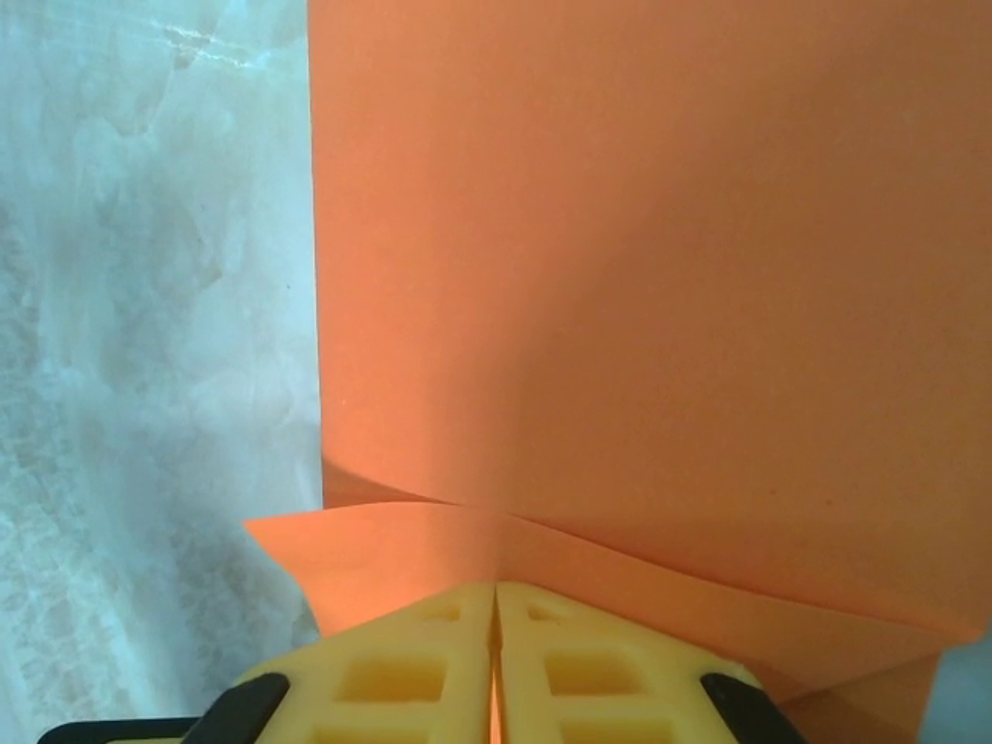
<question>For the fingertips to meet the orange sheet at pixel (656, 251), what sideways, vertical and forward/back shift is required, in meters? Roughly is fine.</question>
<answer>For the tool tip to get to the orange sheet, move it 0.02 meters to the right, 0.06 meters up and 0.00 meters back.</answer>
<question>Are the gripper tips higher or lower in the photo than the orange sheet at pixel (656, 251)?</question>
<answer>The gripper tips are lower in the photo.</answer>
